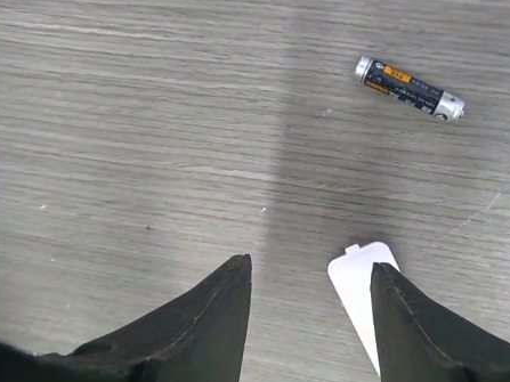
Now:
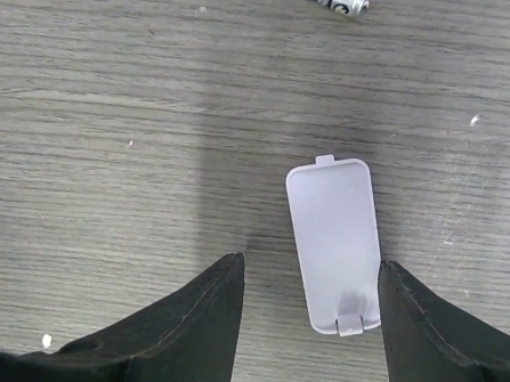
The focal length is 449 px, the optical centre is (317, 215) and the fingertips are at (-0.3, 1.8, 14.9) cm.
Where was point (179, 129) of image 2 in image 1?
[303, 200]
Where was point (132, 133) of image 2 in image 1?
[266, 202]
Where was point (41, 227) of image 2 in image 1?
[188, 269]
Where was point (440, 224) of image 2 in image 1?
out of view
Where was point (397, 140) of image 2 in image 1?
[481, 218]
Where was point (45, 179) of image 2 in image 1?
[195, 233]
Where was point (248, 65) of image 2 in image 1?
[361, 154]
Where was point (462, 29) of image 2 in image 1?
out of view
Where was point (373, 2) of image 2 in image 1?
[467, 110]
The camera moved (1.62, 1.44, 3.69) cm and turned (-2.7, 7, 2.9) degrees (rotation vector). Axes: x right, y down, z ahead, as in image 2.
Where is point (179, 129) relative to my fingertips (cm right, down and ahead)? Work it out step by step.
In image 1: (303, 200)
Lens distortion: small
Without the rotation = (303, 200) rotated by (2.7, -7, -2.9) degrees = (246, 181)
Parallax in x = 246 − 179 = 67 px
Pixels from centre = 246 − 317 = -71 px
Depth = (focal length × move right − pixels from centre × move ahead) ÷ parallax = (449 × 1.62 − (-71) × 3.69) ÷ 67 = (727.38 − (-261.99)) ÷ 67 = 989.37 ÷ 67 = 14.8 cm
Right of the camera = (x − centre x) × depth ÷ focal length = (179 − 317) × 14.8 ÷ 449 = -4.5 cm
Down from the camera = (y − centre y) × depth ÷ focal length = (129 − 215) × 14.8 ÷ 449 = -2.8 cm
Offset = (right, down, depth) − fingertips = (-4.5, -2.8, 14.8) − (-0.3, 1.8, 14.9) = (-4.2, -4.6, -0.1) cm
Would closing now pinch that exact spot? no
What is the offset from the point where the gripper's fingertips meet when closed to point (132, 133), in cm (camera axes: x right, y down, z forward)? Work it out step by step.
In image 1: (266, 202)
Lens distortion: small
Without the rotation = (266, 202) rotated by (2.7, -7, -2.9) degrees = (208, 184)
Parallax in x = 208 − 132 = 76 px
Pixels from centre = 208 − 317 = -109 px
Depth = (focal length × move right − pixels from centre × move ahead) ÷ parallax = (449 × 1.62 − (-109) × 3.69) ÷ 76 = (727.38 − (-402.21)) ÷ 76 = 1129.59 ÷ 76 = 14.9 cm
Right of the camera = (x − centre x) × depth ÷ focal length = (132 − 317) × 14.9 ÷ 449 = -6.1 cm
Down from the camera = (y − centre y) × depth ÷ focal length = (133 − 215) × 14.9 ÷ 449 = -2.7 cm
Offset = (right, down, depth) − fingertips = (-6.1, -2.7, 14.9) − (-0.3, 1.8, 14.9) = (-5.8, -4.5, 0.0) cm
Would closing now pinch that exact spot? no
